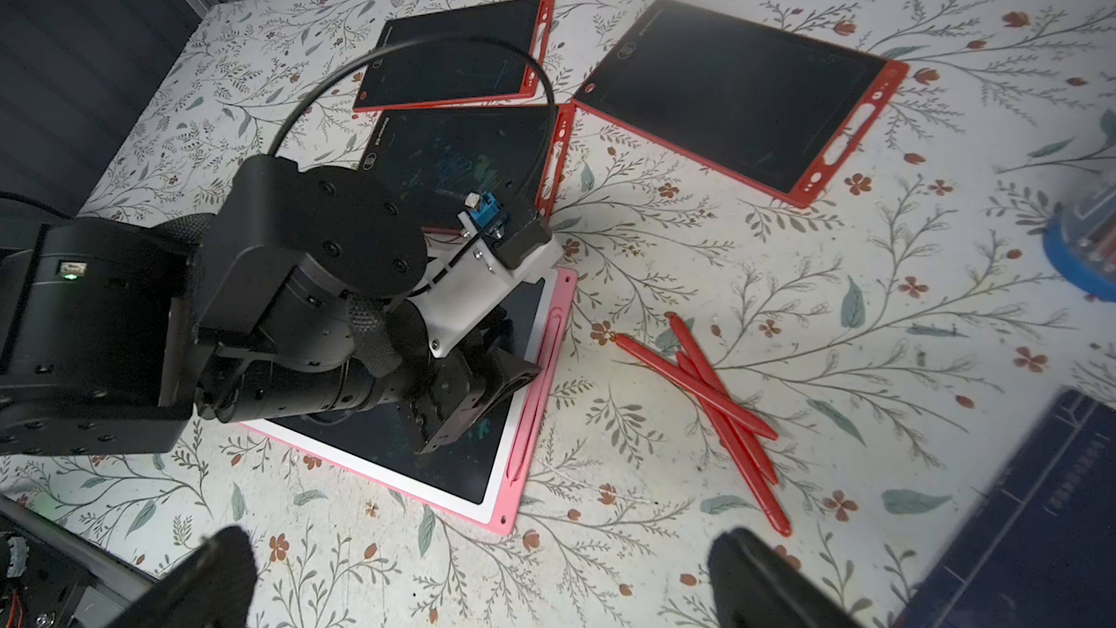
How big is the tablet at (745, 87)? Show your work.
True size ≈ 22.2 cm
Opposite edges: (626, 33), (860, 139)
Apparent size = √((860 − 626)² + (139 − 33)²) = 257 px
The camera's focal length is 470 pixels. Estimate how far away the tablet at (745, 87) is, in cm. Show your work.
Depth = focal length × true size ÷ apparent size = 470 × 22.2 ÷ 257 = 40.6 cm
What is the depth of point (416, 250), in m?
0.193
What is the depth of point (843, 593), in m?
0.250
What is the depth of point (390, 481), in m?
0.350
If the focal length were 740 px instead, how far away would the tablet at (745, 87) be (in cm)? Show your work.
Depth = focal length × true size ÷ apparent size = 740 × 22.2 ÷ 257 = 63.9 cm
